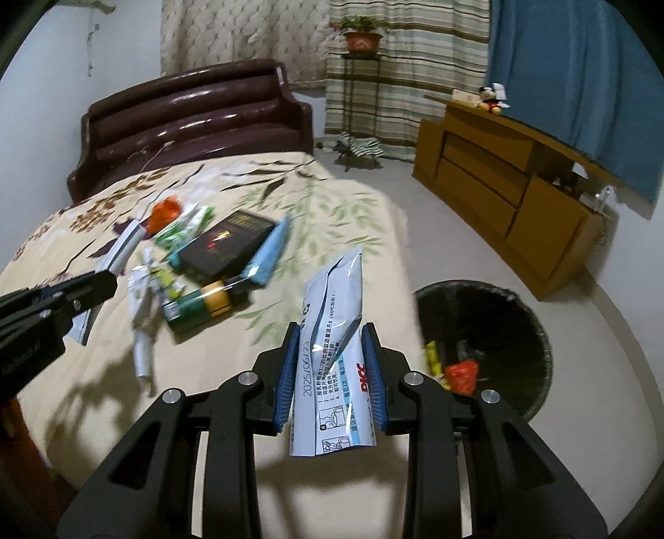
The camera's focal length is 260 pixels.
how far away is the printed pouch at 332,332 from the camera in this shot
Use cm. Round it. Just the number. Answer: 10
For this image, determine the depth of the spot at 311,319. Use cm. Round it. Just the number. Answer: 11
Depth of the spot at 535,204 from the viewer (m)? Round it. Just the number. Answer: 0.85
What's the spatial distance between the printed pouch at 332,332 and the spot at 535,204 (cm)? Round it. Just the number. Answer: 122
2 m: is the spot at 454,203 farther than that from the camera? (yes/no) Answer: no
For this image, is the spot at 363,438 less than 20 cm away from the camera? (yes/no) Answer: yes
